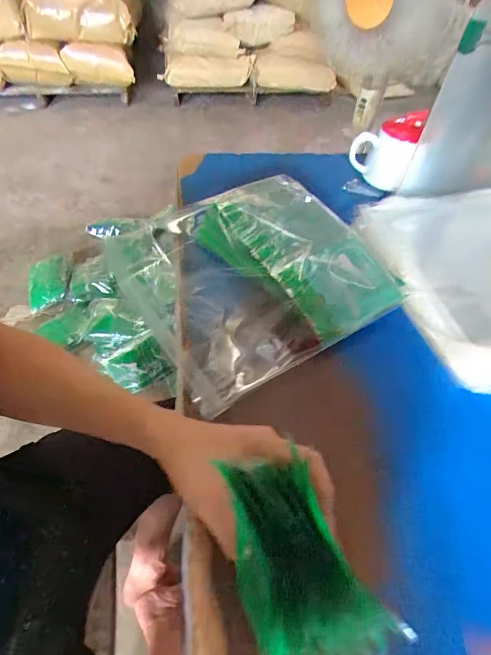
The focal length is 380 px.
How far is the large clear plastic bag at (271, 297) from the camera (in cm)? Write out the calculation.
Edges: (176, 395), (385, 266)
True size ≈ 30.9 cm
Size in the image = √((385 - 176)² + (395 - 266)²) = 246 px
Depth = focal length · true size / size in the image = 380 · 30.9 / 246 = 47.7 cm
